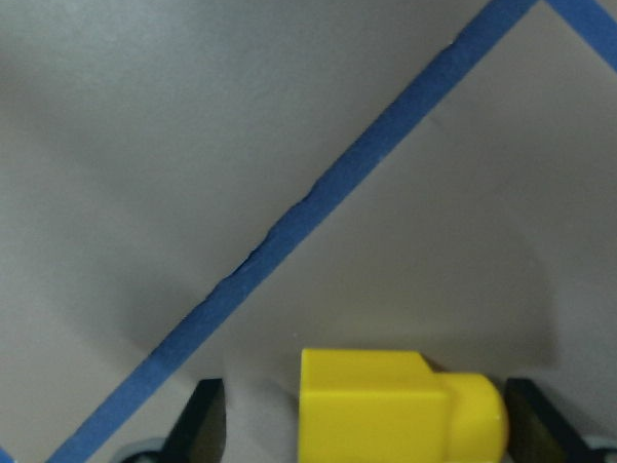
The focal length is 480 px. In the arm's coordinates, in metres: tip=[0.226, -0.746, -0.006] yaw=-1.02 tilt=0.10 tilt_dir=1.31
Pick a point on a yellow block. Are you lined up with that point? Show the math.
Yellow block: pixel (373, 406)
Spot straight below the gripper: (368, 389)
Offset right in the image ≈ 0.002 m
Offset up in the image ≈ 0.011 m (measured parallel to the ground, though from here the point appears below the landing spot)
Image right, in the arm's axes = (cos(yaw), sin(yaw)) = (cos(-1.02), sin(-1.02)) = (0.523, -0.852)
Image up, in the arm's axes = (-sin(yaw), cos(yaw)) = (0.852, 0.523)
Move = offset right · image right + offset up · image up = 0.002 · (0.523, -0.852) + 0.011 · (0.852, 0.523) = (0.010, 0.004) m
Target = tip + move = (0.226, -0.746) + (0.010, 0.004) = (0.236, -0.742) m
Length of the move = √(0.010² + 0.004²) = 0.011 m
Lined up (within 0.02 m)? 0.011 < 0.02, so yes
